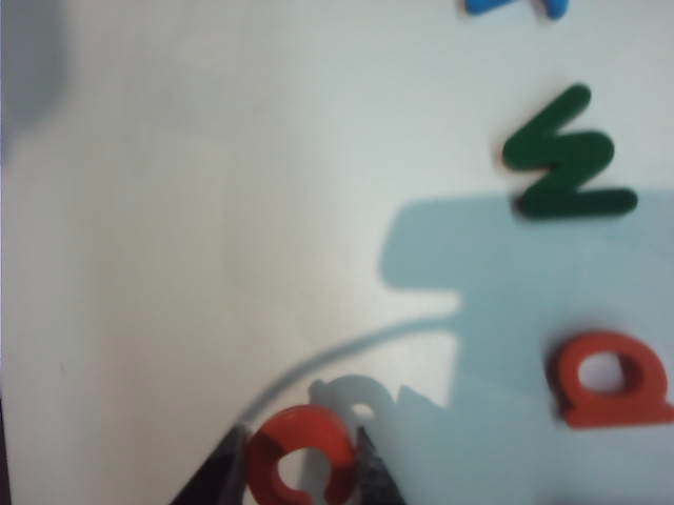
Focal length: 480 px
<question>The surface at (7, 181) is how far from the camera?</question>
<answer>I'd say 0.175 m.</answer>
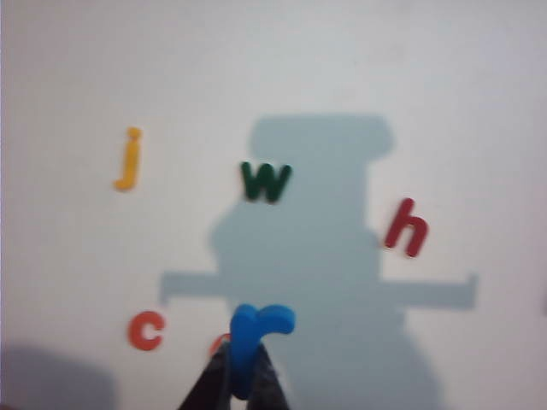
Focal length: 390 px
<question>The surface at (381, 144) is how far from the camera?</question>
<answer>I'd say 0.239 m.</answer>
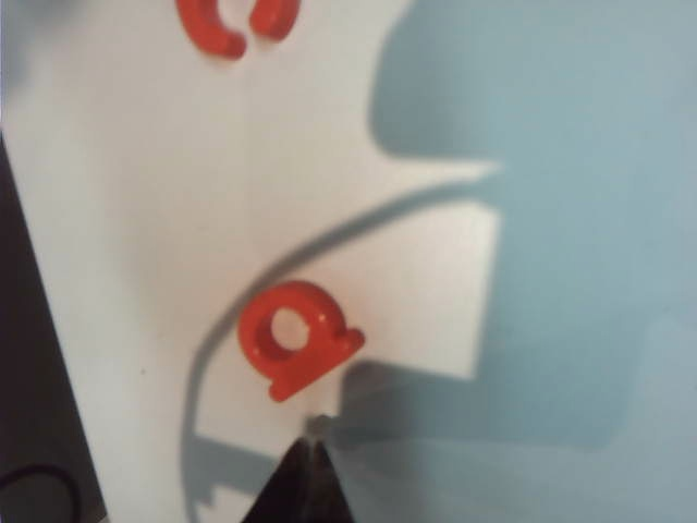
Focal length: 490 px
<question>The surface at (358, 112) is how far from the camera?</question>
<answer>I'd say 0.089 m.</answer>
